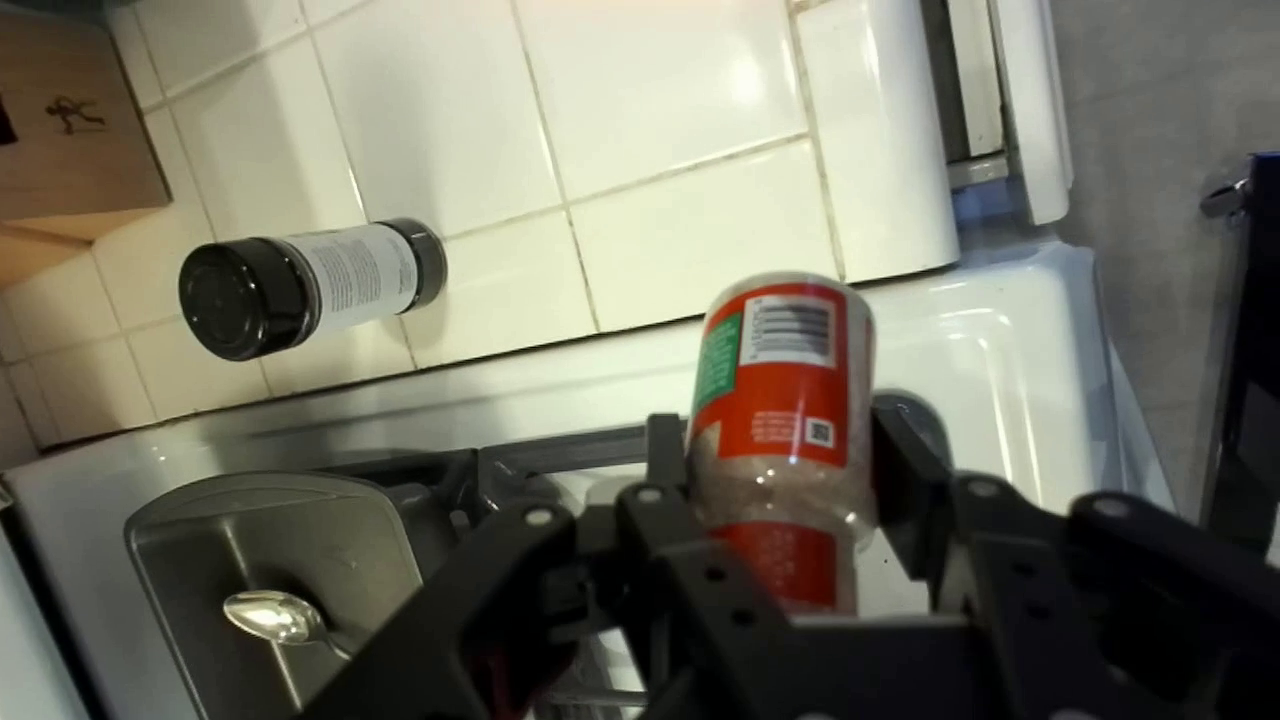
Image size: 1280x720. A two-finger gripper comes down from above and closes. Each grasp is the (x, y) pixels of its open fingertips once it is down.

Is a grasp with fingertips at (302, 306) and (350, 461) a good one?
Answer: No

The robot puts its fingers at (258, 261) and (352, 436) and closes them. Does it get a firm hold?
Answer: No

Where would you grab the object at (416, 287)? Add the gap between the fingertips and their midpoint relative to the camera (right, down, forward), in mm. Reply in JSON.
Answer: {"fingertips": [[258, 207], [309, 370]], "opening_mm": 67, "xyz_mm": [-146, -30, 298]}

